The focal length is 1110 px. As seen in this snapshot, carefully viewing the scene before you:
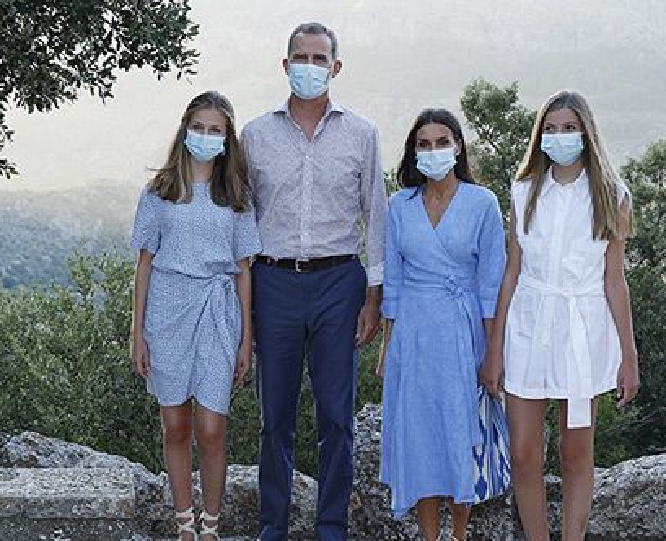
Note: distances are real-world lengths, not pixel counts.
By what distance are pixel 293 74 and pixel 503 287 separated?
1302 mm

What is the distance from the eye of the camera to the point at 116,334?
14545 millimetres

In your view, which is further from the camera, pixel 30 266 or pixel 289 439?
pixel 30 266

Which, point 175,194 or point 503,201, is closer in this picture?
point 175,194

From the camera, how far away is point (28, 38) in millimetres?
7177

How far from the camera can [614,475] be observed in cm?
588

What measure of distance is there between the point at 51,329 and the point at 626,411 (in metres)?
8.55

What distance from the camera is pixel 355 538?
5650mm

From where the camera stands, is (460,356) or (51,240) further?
(51,240)

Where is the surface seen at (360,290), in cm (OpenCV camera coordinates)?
(12, 9, 495)

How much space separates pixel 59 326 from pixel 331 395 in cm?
1091

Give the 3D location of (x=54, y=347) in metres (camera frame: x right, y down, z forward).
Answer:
(-3.71, 1.03, 14.91)

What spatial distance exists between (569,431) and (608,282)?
624 mm

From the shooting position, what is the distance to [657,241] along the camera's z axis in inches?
808

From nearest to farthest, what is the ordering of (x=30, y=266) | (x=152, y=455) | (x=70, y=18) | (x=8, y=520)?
(x=8, y=520) < (x=70, y=18) < (x=152, y=455) < (x=30, y=266)

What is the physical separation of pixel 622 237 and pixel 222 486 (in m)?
2.08

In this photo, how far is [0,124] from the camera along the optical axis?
8247mm

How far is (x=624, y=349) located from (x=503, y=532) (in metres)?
1.57

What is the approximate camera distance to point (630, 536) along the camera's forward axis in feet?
18.8

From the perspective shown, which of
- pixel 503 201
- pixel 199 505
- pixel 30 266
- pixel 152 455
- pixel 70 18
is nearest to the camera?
pixel 199 505

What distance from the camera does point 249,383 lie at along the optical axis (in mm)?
14084

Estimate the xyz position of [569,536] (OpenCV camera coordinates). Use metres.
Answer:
(0.97, 1.09, 4.54)

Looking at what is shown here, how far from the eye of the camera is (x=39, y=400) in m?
14.5
